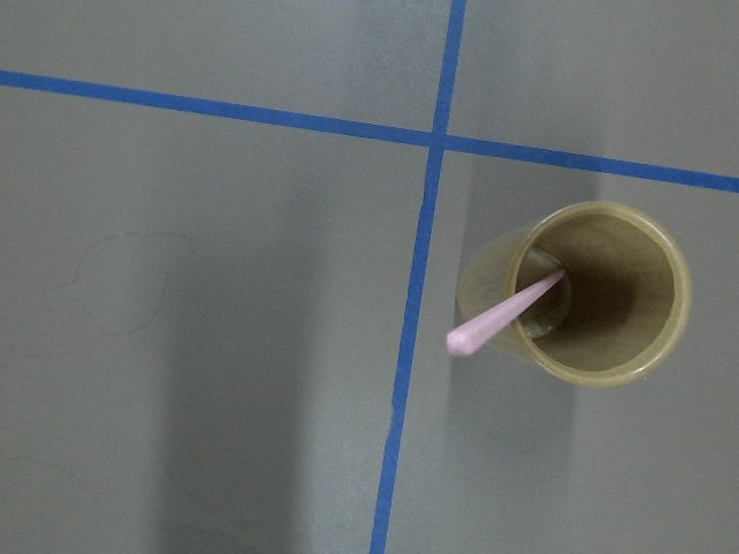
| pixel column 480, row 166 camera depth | 36.4 cm |
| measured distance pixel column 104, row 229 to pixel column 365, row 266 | 17.8 cm |
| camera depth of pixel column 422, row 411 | 36.1 cm |
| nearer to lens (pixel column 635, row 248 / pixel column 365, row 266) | Pixel column 635, row 248 |
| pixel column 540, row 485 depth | 36.0 cm |
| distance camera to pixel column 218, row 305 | 36.1 cm |
